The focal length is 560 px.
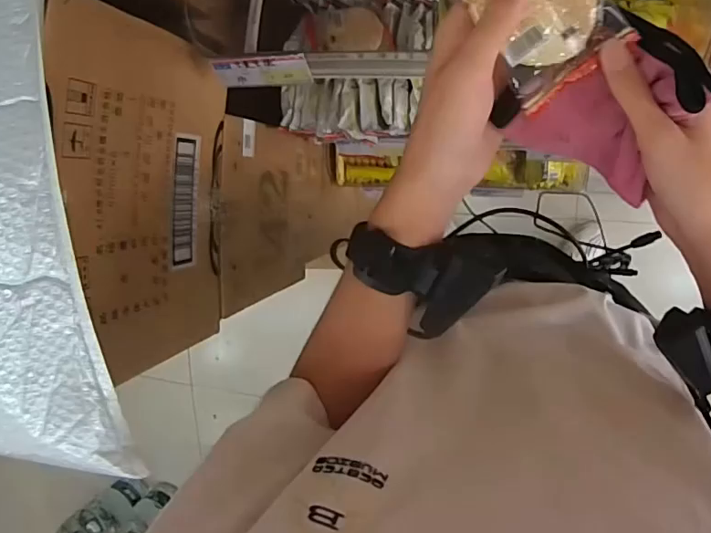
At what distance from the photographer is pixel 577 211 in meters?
1.435

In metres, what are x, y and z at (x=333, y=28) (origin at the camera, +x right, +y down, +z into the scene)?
(-0.040, -0.311, 0.701)

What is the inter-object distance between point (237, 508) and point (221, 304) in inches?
16.77

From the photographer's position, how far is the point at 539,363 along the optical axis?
391 mm

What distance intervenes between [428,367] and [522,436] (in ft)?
0.326

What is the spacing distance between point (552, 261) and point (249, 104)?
421 millimetres

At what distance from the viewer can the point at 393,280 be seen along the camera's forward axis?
13.94 inches

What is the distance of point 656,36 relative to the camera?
277 millimetres

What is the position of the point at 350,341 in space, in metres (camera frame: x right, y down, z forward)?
(-0.004, 0.050, 0.378)

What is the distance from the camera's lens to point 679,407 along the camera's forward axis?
0.328 meters

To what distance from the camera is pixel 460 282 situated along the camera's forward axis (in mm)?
350

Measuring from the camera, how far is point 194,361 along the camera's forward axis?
181.3 centimetres

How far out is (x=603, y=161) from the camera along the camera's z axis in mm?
331

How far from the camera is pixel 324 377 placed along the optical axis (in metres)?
0.390

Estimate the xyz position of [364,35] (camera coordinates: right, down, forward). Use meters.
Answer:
(0.002, -0.306, 0.710)
